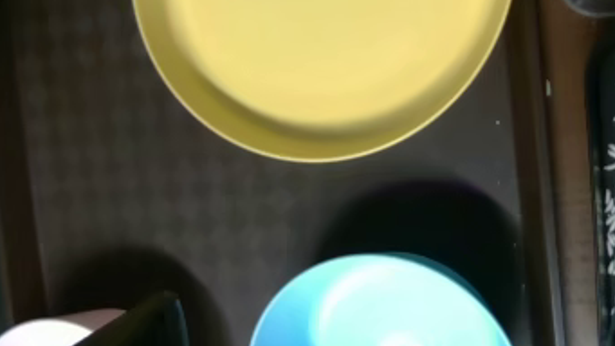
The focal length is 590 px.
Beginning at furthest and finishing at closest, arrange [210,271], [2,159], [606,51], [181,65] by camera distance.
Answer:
[2,159] > [210,271] > [181,65] > [606,51]

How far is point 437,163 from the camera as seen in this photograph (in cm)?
27.0

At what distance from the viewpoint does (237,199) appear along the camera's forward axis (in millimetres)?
311

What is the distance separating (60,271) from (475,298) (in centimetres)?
24.2

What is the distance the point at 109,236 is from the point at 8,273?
6.9cm

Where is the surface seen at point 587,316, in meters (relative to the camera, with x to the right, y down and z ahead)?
(0.126, 0.065, 0.254)

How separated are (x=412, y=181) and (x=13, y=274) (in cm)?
23.9

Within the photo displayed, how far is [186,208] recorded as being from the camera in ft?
1.058

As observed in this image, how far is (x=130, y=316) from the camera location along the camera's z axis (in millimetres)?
88

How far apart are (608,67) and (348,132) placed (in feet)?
0.399

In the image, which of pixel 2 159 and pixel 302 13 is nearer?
pixel 302 13

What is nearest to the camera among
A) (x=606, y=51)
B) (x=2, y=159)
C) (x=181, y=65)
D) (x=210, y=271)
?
(x=606, y=51)

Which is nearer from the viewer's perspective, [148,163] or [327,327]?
[327,327]

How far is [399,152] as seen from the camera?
0.276m

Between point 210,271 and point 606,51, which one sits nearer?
point 606,51

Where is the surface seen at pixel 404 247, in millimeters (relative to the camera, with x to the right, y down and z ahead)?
(48, 36, 281)

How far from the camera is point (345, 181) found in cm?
28.8

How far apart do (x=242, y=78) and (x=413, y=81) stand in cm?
8.8

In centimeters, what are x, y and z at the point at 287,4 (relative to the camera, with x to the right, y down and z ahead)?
(-0.9, -8.3, 28.6)

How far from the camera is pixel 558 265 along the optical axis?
0.840ft

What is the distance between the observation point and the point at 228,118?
0.967ft

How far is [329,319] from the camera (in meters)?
0.298

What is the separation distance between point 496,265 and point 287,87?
0.132 metres
